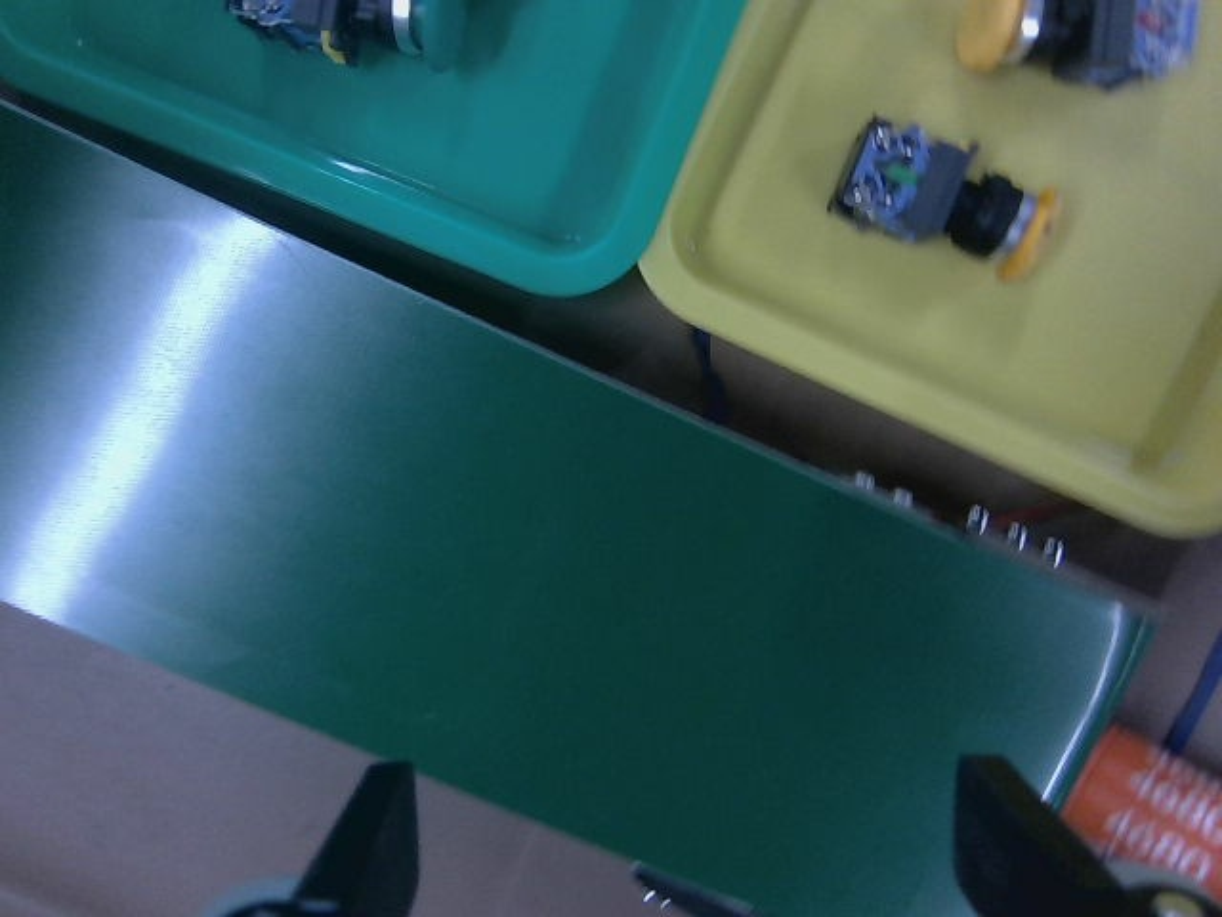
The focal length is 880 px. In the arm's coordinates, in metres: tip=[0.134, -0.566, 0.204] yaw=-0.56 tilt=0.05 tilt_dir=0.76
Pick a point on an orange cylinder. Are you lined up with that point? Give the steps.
Orange cylinder: at (1142, 807)
Going straight down, the gripper lands at: (648, 620)
Error right in the picture ≈ 0.186 m
Error up in the picture ≈ -0.083 m
Picture right, in the arm's axes = (cos(yaw), sin(yaw)) = (cos(-0.56), sin(-0.56)) = (0.847, -0.531)
Picture up, in the arm's axes = (-sin(yaw), cos(yaw)) = (0.531, 0.847)
Move = error right * picture right + error up * picture up = 0.186 * (0.847, -0.531) + (-0.083) * (0.531, 0.847) = (0.113, -0.169) m
Goal = tip + move = (0.134, -0.566) + (0.113, -0.169) = (0.247, -0.735) m
Distance to move = sqrt(0.113^2 + (-0.169)^2) = 0.203 m
Lined up (within 0.02 m)? 0.203 >= 0.02, so no
